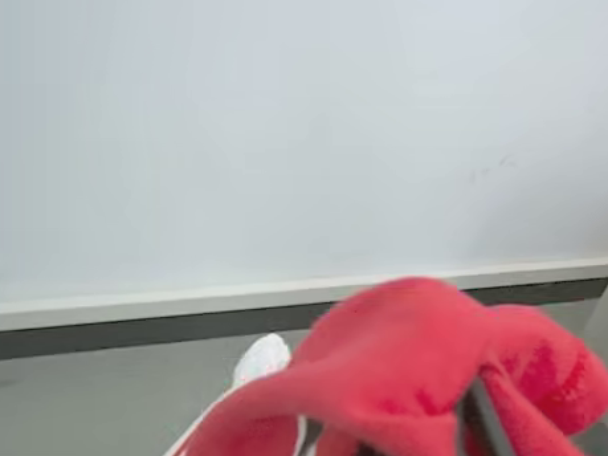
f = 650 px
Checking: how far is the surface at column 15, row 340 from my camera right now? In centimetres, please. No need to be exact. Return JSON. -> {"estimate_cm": 67}
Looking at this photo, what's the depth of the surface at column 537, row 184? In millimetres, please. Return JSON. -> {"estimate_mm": 721}
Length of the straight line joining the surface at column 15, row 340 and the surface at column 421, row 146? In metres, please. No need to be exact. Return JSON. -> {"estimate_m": 0.44}
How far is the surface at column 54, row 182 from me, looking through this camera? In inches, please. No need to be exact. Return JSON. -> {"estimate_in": 23}
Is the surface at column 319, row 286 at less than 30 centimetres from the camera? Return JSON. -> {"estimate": false}
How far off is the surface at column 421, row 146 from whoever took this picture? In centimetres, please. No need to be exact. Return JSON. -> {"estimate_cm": 65}
